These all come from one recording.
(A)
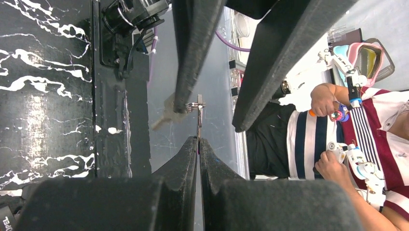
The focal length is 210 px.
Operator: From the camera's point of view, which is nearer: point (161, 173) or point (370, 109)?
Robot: The nearer one is point (161, 173).
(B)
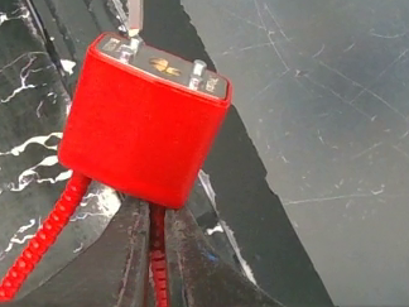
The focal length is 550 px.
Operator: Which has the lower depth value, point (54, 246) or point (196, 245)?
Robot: Going with point (196, 245).
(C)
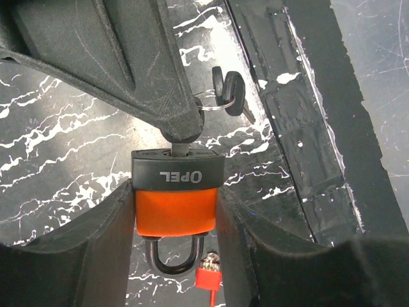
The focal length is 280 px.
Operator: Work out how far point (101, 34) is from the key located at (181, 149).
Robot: It's about 6.2 cm.
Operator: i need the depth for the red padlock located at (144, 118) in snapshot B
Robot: The depth is 11.9 cm.
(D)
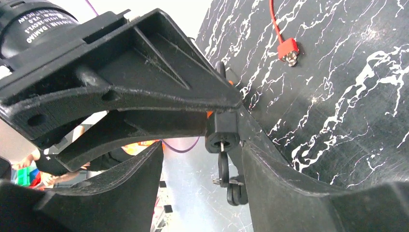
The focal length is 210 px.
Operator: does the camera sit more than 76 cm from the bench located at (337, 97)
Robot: no
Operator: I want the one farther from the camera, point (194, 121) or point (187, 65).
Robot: The more distant is point (194, 121).
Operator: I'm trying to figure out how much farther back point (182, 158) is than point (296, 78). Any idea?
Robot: Point (182, 158) sits 35.9 cm further back.
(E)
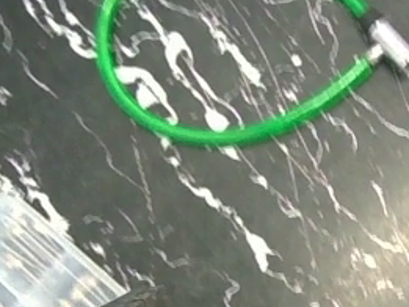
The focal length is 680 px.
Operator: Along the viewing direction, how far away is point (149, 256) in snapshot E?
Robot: 53.6 cm, roughly.
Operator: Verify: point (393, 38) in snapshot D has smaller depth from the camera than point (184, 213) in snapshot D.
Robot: yes
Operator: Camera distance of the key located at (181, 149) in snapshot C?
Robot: It's roughly 13.6 cm from the lens.
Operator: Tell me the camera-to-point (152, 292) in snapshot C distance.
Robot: Roughly 39.8 cm from the viewpoint.
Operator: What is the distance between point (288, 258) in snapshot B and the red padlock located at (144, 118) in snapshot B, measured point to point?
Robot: I get 36.3 cm.
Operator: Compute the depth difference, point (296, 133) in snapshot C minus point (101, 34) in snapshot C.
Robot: 27.7 cm more distance.
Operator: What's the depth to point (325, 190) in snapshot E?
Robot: Roughly 51.3 cm from the viewpoint.
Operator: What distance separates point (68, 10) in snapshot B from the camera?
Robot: It's about 43.8 cm away.
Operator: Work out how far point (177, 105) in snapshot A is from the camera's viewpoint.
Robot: Its depth is about 10.3 cm.
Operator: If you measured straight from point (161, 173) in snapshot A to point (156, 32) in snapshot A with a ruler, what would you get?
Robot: It comes to 51.0 cm.
